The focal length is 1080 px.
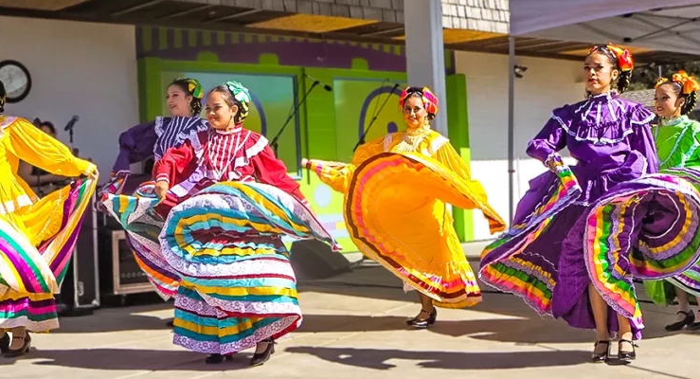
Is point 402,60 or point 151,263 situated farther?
point 402,60

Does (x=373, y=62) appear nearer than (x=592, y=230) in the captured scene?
No

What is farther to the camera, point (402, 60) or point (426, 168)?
point (402, 60)

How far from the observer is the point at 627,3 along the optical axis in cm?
843

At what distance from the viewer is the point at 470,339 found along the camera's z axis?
22.2ft

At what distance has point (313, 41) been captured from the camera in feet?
44.4

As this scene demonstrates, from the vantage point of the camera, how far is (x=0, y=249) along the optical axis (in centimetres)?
625

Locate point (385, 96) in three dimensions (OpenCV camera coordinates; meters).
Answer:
(0.47, -1.26, 14.64)

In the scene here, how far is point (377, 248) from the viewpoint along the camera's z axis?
6.99 metres

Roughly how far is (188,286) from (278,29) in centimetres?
717

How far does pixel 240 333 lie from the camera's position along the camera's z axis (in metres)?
6.00

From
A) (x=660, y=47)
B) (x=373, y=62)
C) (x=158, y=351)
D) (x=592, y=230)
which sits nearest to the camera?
(x=592, y=230)

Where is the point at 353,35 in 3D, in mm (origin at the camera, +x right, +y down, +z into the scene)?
(48, -1967, 13798)

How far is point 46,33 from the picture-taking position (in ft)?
36.3

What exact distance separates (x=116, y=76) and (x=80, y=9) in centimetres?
89

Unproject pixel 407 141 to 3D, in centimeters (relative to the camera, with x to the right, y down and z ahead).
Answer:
(39, -33, 735)

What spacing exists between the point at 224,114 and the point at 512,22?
3896 mm

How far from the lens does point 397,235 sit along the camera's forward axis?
7.09 m

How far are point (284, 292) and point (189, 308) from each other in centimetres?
56

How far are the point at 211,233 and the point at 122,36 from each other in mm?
6357

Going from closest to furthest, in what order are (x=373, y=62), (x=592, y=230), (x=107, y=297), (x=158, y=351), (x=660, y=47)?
(x=592, y=230)
(x=158, y=351)
(x=107, y=297)
(x=660, y=47)
(x=373, y=62)

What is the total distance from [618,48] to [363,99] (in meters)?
8.44

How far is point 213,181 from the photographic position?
615 centimetres
